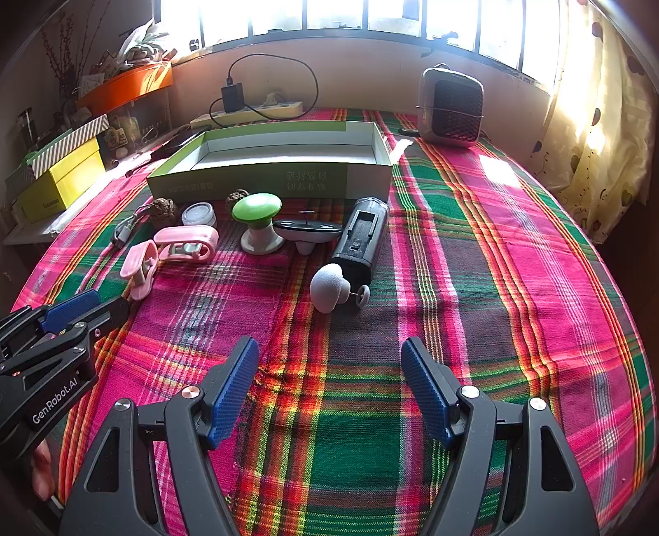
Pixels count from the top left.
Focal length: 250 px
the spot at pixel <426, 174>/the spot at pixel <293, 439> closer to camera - The spot at pixel <293, 439>
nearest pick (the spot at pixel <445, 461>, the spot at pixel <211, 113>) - The spot at pixel <445, 461>
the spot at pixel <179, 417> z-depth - 0.057 m
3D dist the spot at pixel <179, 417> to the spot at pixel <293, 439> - 0.054 m
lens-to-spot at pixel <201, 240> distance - 0.151 m
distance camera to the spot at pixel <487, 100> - 0.430 m
